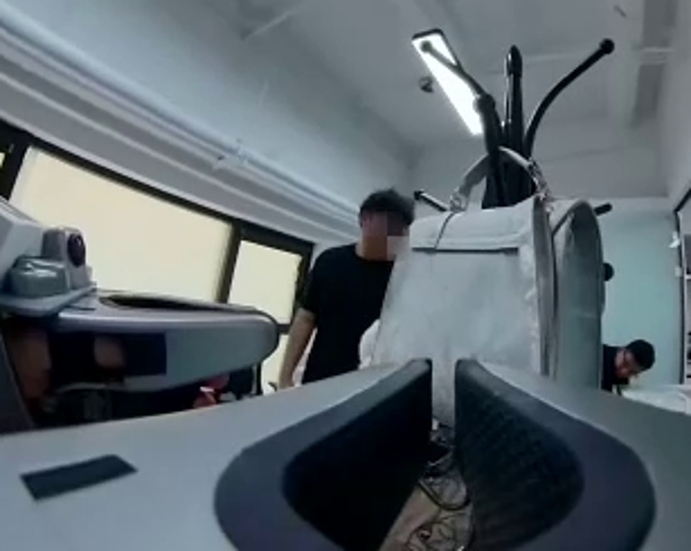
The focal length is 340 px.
### How far is point column 444, row 3 located from the bag @ column 494, row 286?
266 cm

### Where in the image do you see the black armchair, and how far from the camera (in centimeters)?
no black armchair visible

